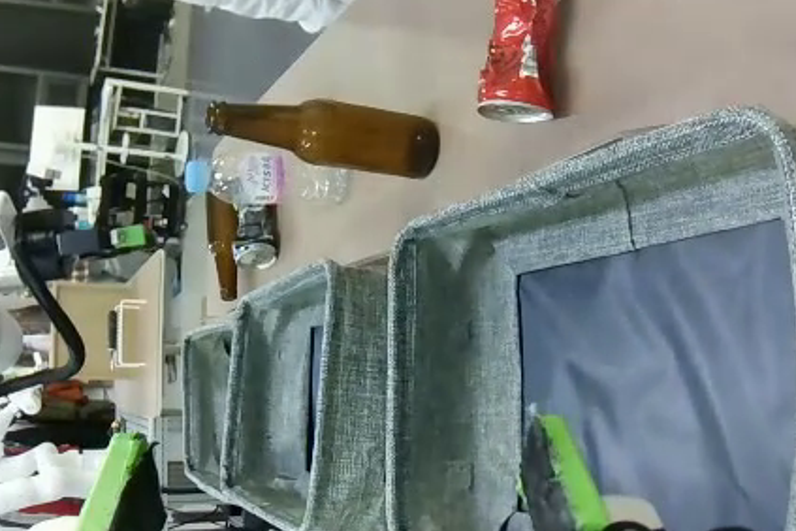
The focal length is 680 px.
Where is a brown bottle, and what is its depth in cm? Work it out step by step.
Pixel: (330, 132)
Opposite edges: (318, 164), (327, 101)
Apparent size = √((327 − 318)² + (164 − 101)²) = 64 px
True size ≈ 5.1 cm
Distance = focal length × true size / apparent size = 680 × 5.1 / 64 = 54.2 cm
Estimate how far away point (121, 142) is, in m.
4.629
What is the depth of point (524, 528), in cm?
40.9
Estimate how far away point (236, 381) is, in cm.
76.5
